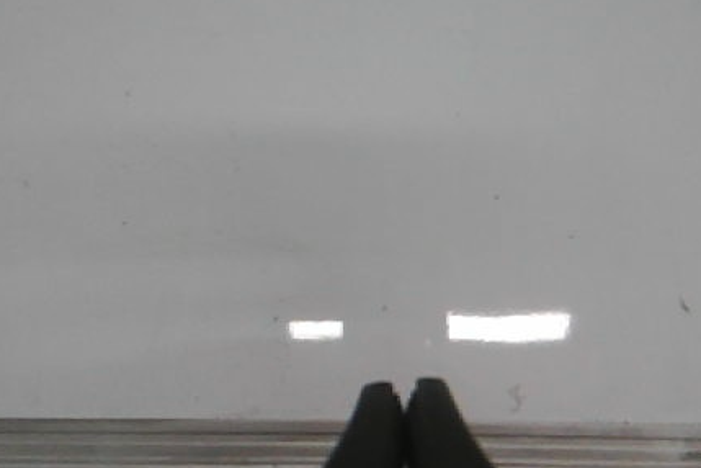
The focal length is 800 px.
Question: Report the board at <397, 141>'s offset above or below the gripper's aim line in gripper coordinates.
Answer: 2.6 centimeters up

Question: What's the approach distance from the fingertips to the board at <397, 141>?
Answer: 7.0 centimeters

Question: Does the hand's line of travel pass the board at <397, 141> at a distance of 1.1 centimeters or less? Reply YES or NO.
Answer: NO

